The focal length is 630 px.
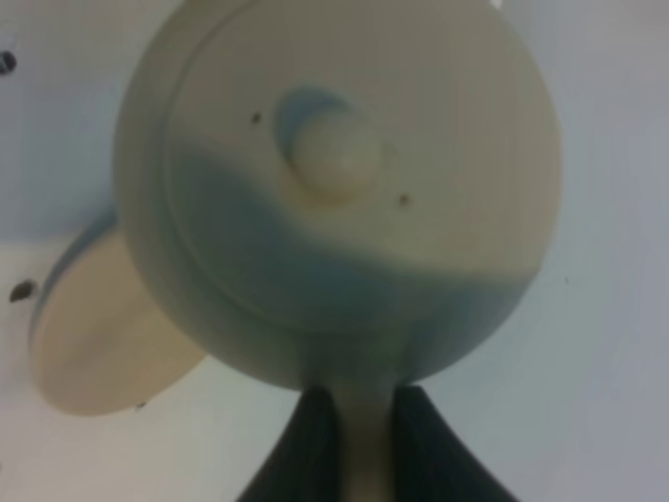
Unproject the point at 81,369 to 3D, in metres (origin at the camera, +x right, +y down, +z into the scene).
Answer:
(-0.101, 0.047, 0.255)

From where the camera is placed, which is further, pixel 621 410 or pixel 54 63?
pixel 621 410

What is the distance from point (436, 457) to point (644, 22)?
1.127 feet

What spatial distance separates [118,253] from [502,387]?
0.304m

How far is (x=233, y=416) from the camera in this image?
417 mm

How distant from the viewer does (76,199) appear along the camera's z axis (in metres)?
0.221

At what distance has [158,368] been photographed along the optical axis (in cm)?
29.5

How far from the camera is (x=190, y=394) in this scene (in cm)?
35.8

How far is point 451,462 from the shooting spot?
88 millimetres

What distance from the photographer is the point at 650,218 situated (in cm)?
37.1

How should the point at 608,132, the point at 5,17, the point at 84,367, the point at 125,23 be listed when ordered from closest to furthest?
1. the point at 5,17
2. the point at 125,23
3. the point at 84,367
4. the point at 608,132

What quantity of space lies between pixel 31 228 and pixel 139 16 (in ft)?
0.255

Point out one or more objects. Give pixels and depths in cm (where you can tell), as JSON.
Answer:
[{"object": "brown teapot", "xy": [335, 188]}, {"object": "round coaster", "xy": [100, 339], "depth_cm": 25.4}]

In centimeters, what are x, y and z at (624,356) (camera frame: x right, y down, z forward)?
(17.7, 6.4, 39.6)

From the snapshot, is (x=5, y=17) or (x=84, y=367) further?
(x=84, y=367)

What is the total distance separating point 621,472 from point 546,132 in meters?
0.222

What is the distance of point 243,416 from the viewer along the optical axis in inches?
16.82

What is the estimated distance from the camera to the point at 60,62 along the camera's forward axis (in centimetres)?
19.0
